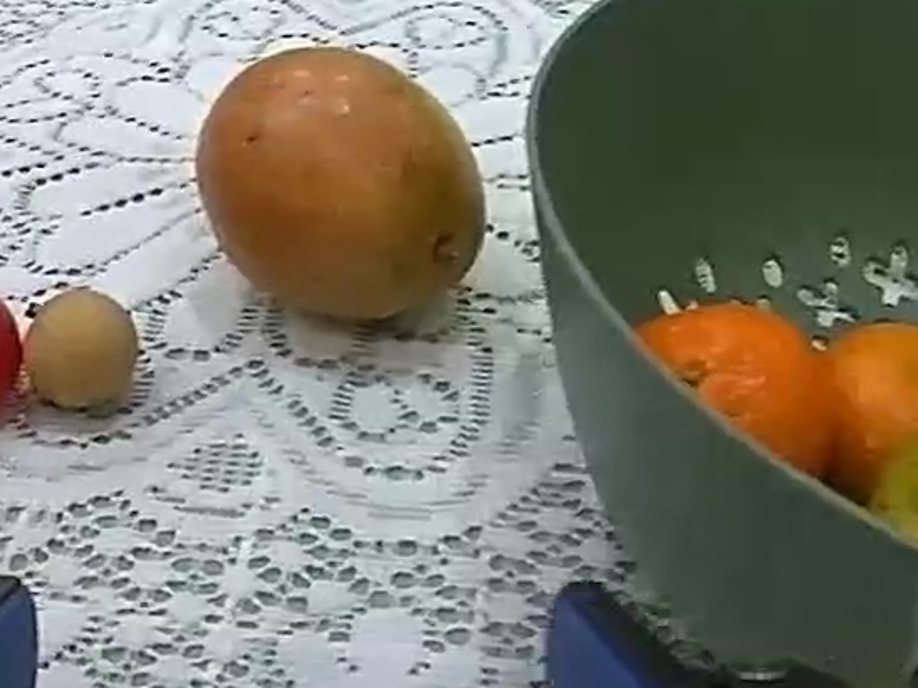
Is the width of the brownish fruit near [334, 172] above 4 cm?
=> Yes.
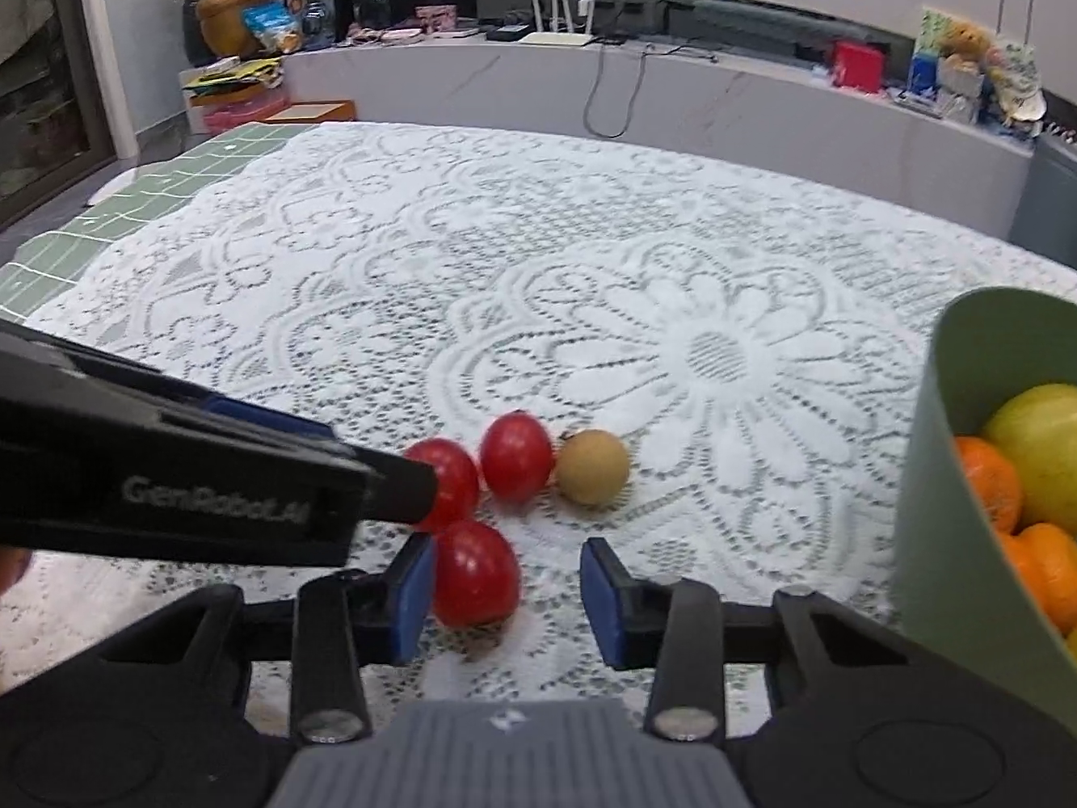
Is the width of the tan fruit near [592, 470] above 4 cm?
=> No.
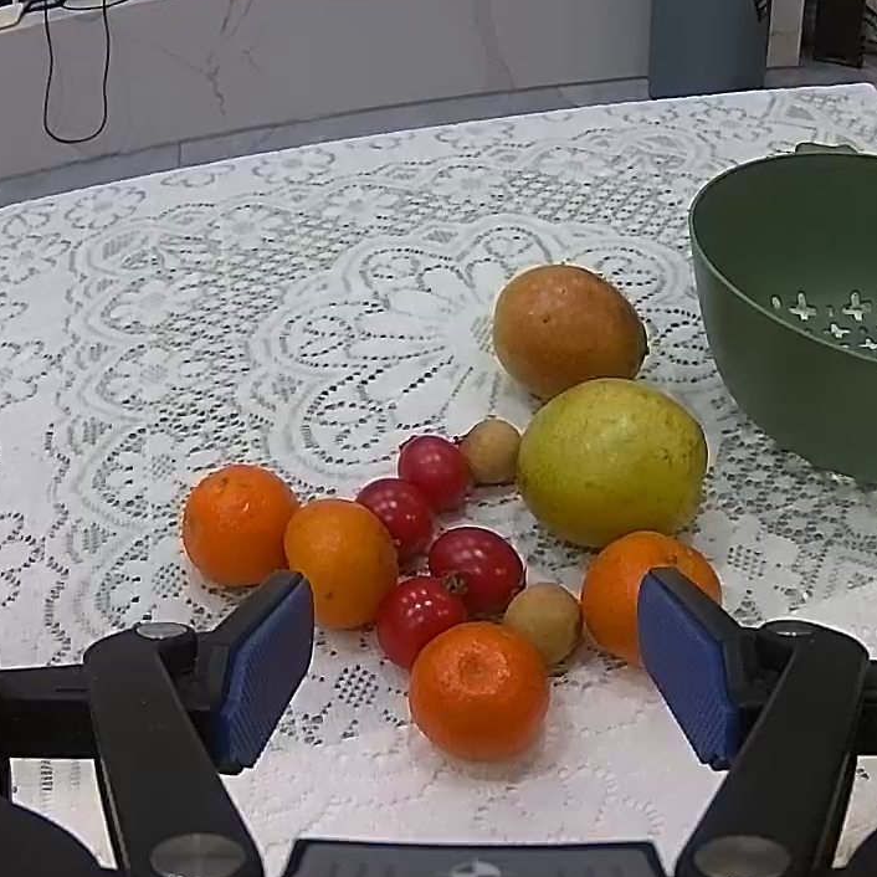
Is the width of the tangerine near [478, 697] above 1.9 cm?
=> Yes.
